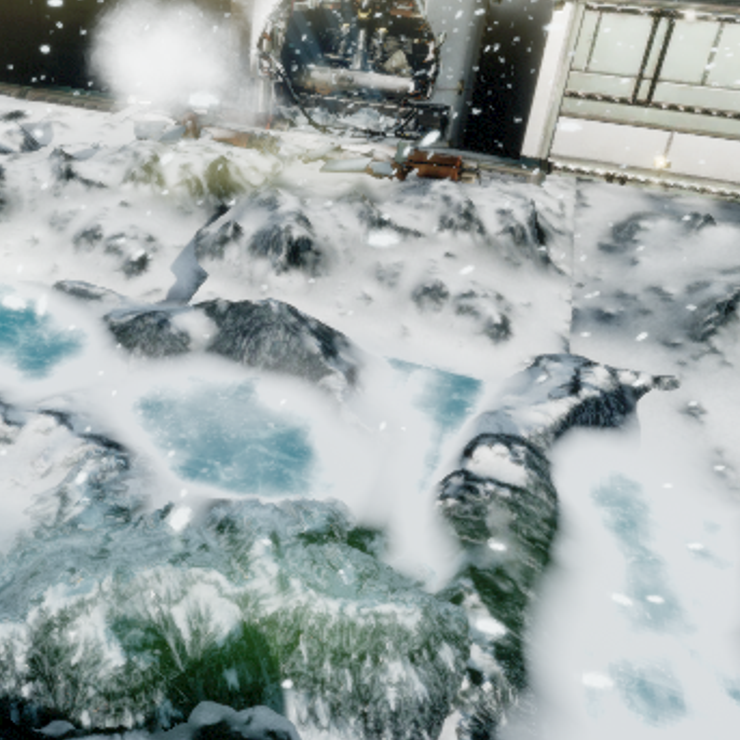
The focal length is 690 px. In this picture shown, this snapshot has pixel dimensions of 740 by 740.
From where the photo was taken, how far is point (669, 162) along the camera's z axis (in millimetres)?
12255

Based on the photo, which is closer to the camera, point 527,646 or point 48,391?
point 527,646

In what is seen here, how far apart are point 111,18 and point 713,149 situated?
1151cm

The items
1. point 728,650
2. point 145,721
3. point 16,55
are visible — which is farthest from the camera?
point 16,55

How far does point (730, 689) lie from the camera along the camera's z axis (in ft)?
19.5

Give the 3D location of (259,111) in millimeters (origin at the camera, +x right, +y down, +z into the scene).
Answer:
(-2246, -5294, 13309)

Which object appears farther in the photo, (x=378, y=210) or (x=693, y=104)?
(x=693, y=104)

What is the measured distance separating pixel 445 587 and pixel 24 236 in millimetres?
7522

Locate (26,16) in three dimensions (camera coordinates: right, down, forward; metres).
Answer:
(-7.40, -7.63, 13.09)

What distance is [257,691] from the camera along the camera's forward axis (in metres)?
4.79

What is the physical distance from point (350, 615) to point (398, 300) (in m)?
5.01

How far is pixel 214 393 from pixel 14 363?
2425mm

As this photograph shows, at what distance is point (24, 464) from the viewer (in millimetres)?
6126

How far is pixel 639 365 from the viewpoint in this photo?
8.94 metres

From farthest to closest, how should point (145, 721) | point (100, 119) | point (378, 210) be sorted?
point (100, 119), point (378, 210), point (145, 721)

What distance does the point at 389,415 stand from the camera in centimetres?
778

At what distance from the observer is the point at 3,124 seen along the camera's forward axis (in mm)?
10859

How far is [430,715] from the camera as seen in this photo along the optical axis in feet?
16.1

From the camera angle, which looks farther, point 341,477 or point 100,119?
point 100,119

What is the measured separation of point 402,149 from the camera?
12.2 meters

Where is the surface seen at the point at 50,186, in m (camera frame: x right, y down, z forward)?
(-4.96, -2.83, 9.84)

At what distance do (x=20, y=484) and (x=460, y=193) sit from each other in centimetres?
725

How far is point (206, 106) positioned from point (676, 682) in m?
11.6
